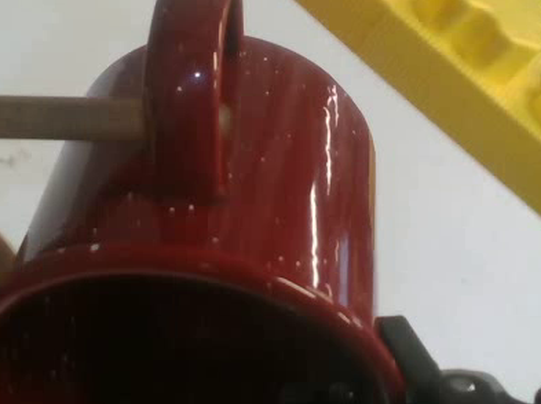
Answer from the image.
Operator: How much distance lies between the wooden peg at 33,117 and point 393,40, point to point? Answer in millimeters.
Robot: 693
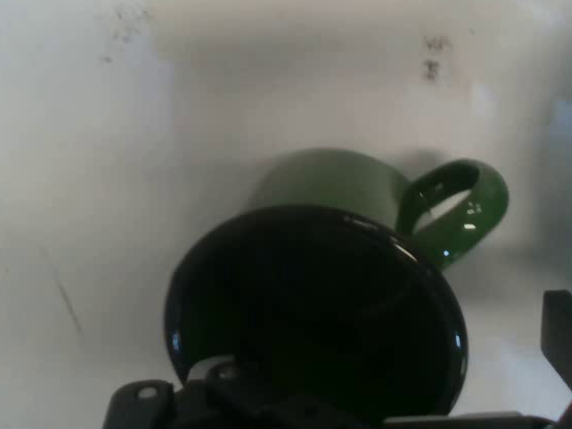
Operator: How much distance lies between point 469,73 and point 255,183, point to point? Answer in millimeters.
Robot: 89
